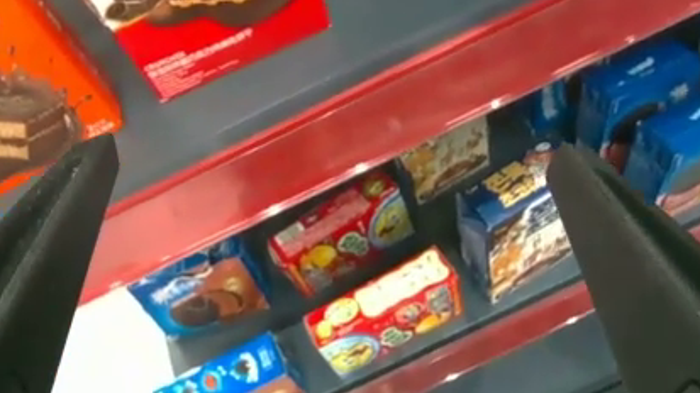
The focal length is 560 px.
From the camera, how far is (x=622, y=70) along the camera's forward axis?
59.7 centimetres

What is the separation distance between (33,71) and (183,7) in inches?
2.84

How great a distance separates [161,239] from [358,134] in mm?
109

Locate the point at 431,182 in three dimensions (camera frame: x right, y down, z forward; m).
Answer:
(0.097, -0.018, 0.691)

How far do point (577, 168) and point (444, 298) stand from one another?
0.495 m

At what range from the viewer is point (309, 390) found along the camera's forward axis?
62.3 cm

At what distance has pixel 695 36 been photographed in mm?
688

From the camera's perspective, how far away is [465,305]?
2.099 feet

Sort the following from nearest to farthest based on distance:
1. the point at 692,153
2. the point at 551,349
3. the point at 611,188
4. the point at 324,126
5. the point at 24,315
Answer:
1. the point at 24,315
2. the point at 611,188
3. the point at 324,126
4. the point at 692,153
5. the point at 551,349

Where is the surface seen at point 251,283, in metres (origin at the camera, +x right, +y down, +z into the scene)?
(-0.120, 0.106, 0.670)

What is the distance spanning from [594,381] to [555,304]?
0.507m

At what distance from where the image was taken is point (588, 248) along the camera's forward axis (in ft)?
0.371

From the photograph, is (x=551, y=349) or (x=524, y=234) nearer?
(x=524, y=234)

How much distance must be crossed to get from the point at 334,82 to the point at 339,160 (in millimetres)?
38

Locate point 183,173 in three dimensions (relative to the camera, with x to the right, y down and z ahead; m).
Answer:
(-0.078, -0.011, 0.255)

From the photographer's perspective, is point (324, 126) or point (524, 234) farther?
point (524, 234)

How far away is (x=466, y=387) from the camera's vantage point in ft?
3.514

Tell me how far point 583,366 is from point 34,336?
3.699ft

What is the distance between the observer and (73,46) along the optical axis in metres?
0.243

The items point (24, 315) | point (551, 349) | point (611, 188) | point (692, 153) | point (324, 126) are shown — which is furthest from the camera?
point (551, 349)

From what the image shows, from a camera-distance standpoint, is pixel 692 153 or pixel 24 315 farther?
pixel 692 153

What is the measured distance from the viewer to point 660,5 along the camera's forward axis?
0.290 m

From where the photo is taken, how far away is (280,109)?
264 millimetres
